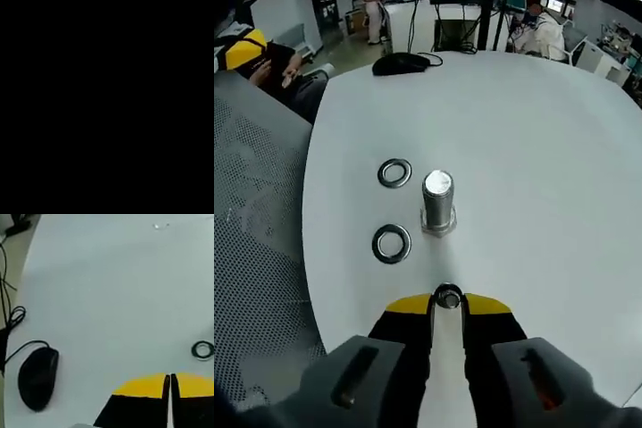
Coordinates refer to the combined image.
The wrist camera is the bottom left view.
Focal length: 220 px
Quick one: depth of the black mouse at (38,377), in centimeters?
It's roughly 32.5 cm from the lens.

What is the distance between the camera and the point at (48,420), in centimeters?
30.3 cm.

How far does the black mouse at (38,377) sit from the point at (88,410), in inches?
Somewhere around 3.5 in.

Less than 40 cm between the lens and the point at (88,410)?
Yes

